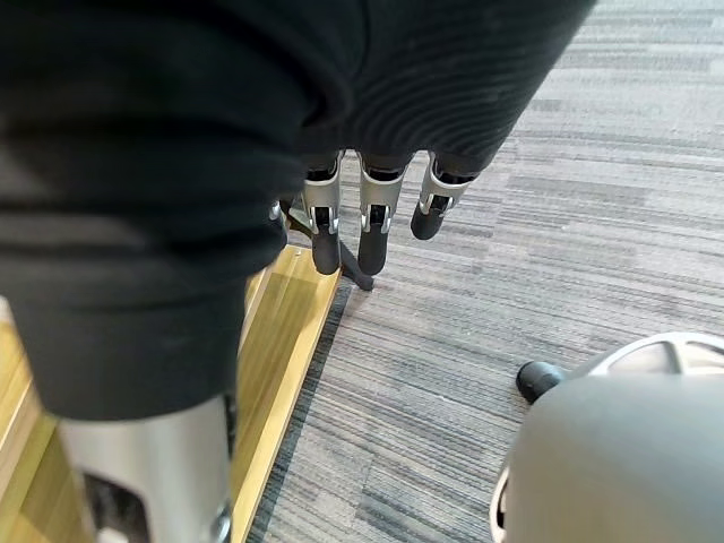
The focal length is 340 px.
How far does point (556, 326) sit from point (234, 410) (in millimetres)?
563

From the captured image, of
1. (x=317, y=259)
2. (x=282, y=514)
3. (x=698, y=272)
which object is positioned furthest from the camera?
(x=282, y=514)

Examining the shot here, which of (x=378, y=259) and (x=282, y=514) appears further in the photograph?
(x=282, y=514)

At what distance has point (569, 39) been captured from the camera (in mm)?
55

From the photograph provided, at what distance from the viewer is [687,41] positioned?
0.570 meters

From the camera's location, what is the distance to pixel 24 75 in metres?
0.032

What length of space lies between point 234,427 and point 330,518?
600 millimetres

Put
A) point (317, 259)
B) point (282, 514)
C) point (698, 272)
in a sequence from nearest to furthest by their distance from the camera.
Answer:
point (317, 259), point (698, 272), point (282, 514)

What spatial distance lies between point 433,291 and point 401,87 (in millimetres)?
562

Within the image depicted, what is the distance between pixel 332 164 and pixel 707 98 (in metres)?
0.766

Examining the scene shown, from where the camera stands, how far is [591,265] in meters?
0.525

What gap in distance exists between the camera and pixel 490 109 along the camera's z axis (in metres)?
0.065

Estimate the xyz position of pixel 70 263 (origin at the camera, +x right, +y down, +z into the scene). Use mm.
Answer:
(-33, -3, 40)

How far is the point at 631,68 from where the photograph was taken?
0.591 m

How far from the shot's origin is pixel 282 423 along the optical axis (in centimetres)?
52.5

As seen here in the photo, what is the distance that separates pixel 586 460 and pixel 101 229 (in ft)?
0.487

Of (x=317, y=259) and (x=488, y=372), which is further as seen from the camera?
(x=488, y=372)

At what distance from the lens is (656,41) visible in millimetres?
589

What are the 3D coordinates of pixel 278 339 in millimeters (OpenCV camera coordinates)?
(-120, 91, 556)

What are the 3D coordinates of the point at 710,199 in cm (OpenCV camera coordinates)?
(53.2, -12.6, 49.4)

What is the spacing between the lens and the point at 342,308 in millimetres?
655

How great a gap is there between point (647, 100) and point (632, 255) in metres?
0.284
